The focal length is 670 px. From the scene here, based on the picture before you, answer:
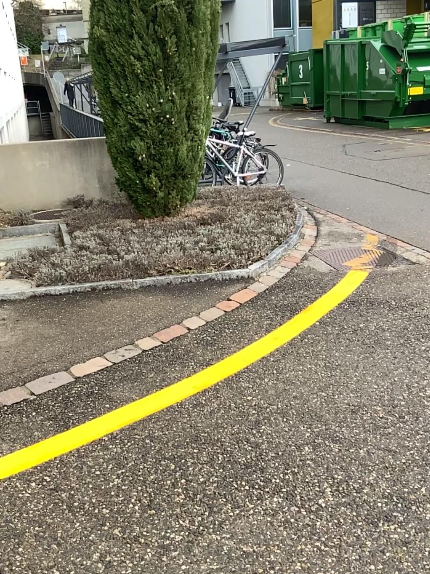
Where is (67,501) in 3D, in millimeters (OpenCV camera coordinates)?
(-558, 815, 2588)

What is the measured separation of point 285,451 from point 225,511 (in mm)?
478

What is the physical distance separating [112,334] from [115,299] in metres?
0.62

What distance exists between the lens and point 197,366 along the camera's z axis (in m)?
3.76

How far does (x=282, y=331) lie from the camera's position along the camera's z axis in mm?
4179

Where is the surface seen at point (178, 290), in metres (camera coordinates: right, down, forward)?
(-0.27, 0.02, 4.92)

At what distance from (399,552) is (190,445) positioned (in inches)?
40.4

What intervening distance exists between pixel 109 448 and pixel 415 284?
9.38ft

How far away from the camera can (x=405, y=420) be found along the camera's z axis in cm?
310

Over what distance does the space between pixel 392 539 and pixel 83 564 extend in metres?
1.04

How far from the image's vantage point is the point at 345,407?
3.24 metres

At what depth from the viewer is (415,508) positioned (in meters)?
2.47

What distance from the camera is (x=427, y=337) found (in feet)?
13.3

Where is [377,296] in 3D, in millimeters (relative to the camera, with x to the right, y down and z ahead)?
(1140, 68, 4714)

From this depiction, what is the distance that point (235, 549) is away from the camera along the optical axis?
2.30 meters

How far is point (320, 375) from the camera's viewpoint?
11.8ft

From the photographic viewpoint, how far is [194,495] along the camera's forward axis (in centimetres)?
261
